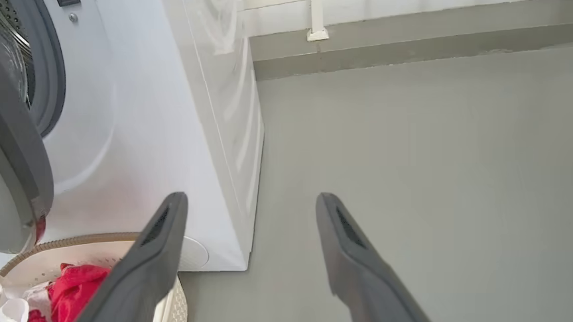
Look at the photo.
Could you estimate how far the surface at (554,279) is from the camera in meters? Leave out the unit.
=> 0.501
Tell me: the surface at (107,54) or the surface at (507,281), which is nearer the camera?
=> surface at (107,54)
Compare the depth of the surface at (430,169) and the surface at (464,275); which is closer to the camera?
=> surface at (464,275)
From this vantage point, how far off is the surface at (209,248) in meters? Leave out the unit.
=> 0.495
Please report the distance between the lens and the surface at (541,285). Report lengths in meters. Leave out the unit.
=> 0.498
